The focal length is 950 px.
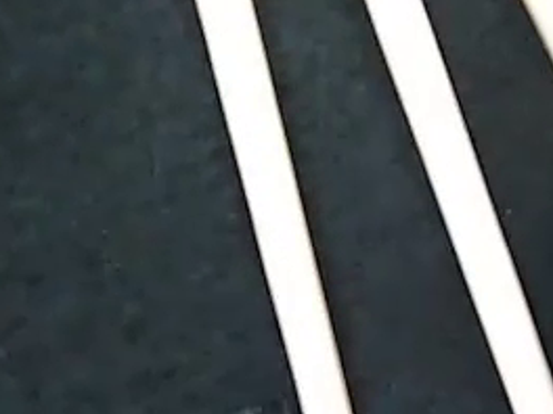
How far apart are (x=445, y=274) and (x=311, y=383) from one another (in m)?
0.022

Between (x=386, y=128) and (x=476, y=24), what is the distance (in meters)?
0.016

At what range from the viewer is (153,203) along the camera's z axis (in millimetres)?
114

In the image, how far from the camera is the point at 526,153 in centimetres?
11.6

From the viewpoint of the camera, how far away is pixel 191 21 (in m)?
0.112

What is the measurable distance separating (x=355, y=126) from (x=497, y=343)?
3.3 cm

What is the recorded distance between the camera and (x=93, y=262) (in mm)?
114

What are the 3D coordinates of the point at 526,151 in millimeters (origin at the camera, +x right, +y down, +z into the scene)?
(31, -7, 116)

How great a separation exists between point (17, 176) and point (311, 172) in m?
0.033

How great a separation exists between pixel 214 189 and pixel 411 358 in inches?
1.28

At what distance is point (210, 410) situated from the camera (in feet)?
0.384

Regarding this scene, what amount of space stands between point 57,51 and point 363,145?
0.118 feet

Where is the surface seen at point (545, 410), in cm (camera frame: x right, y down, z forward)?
(3.5, 2.6, 11.9)

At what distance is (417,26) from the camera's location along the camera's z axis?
0.370ft

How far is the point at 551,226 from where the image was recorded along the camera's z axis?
4.61 inches

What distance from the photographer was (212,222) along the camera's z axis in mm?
114

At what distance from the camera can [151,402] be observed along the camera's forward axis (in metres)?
0.117

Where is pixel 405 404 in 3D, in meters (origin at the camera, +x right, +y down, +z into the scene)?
(0.016, 0.025, 0.119)
